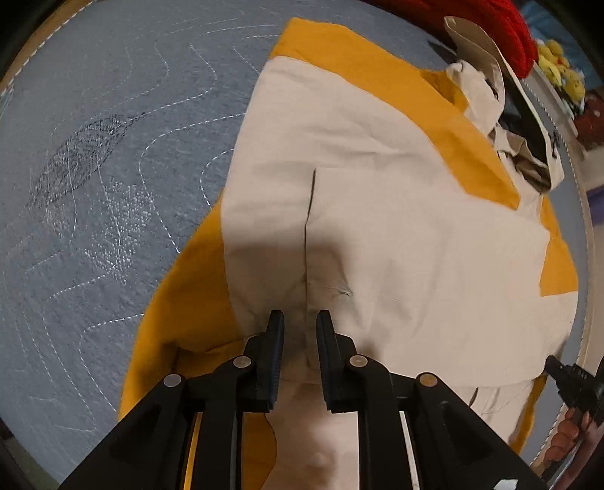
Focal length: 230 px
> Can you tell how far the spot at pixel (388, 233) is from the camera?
0.130 m, roughly.
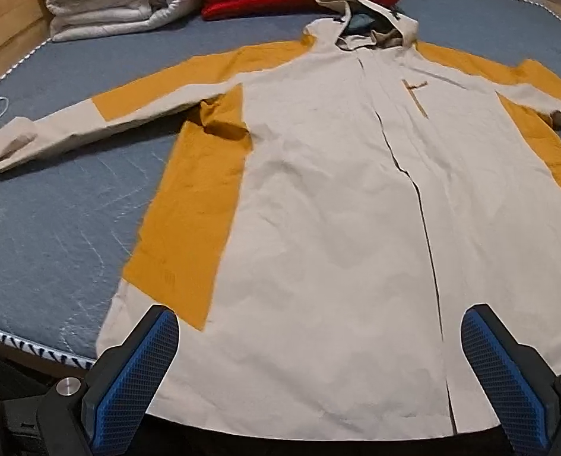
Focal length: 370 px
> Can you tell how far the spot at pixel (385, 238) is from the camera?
0.346 m, roughly.
